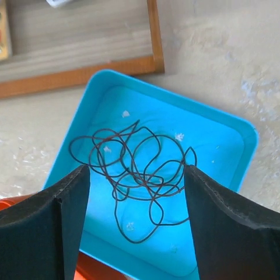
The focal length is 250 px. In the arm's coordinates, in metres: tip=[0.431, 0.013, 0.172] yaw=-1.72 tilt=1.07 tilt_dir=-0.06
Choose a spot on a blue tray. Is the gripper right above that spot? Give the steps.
Blue tray: at (231, 140)
Where the gripper would land: (159, 177)
Gap right in the picture: about 0.085 m
Gap up in the picture: about 0.043 m
Picture right, in the arm's axes = (cos(yaw), sin(yaw)) = (cos(-1.72), sin(-1.72)) = (-0.149, -0.989)
Picture up, in the arm's axes = (-sin(yaw), cos(yaw)) = (0.989, -0.149)
Move = gap right * picture right + gap up * picture up = 0.085 * (-0.149, -0.989) + 0.043 * (0.989, -0.149) = (0.030, -0.090) m
Goal = tip + move = (0.431, 0.013) + (0.030, -0.090) = (0.461, -0.077) m
Distance to move = sqrt(0.030^2 + (-0.090)^2) = 0.095 m
Lined up (within 0.02 m)? 0.095 >= 0.02, so no
